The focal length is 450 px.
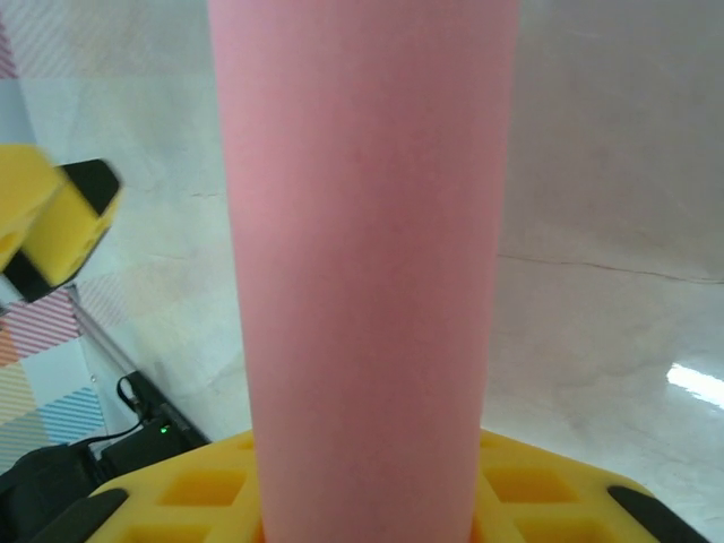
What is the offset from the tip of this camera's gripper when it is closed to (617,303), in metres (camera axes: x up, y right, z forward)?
(0.027, 0.070, 0.029)

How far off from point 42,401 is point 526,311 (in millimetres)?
713

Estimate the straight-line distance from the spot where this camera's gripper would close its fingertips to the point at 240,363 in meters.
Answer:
0.222

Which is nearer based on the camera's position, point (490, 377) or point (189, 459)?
point (189, 459)

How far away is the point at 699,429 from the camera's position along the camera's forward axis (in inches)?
4.62

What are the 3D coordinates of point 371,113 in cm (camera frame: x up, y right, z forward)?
(1.5, 0.1, 4.2)

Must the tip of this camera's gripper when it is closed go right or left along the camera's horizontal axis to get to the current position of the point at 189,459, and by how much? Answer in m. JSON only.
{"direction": "left", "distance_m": 0.029}

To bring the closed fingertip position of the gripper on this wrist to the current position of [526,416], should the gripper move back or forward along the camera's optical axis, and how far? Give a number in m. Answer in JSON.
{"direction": "forward", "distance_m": 0.061}

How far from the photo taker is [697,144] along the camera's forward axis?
3.90 inches

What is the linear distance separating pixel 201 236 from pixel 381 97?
0.258m

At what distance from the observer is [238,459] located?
0.236 feet

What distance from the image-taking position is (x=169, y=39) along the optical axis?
0.235 metres

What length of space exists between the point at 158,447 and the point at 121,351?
6.16 inches

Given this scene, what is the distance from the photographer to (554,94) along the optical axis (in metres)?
0.116

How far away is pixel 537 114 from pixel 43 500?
41.8cm

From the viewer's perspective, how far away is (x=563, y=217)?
0.124 metres

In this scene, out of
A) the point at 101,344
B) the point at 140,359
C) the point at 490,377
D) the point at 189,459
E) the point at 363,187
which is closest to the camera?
the point at 363,187

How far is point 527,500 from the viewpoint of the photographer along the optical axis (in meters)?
0.068

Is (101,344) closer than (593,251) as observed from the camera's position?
No

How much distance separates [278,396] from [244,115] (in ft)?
0.101

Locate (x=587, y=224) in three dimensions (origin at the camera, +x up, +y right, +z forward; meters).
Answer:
(0.013, 0.063, 0.121)

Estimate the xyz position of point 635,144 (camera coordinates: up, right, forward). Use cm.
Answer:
(3.1, 6.8, 10.7)

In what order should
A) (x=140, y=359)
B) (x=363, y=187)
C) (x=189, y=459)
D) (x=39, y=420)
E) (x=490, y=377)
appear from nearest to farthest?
1. (x=363, y=187)
2. (x=189, y=459)
3. (x=490, y=377)
4. (x=140, y=359)
5. (x=39, y=420)

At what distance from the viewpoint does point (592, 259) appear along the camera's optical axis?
123 millimetres

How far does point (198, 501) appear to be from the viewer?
0.225 feet

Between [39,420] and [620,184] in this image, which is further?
[39,420]

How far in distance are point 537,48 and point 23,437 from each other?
777mm
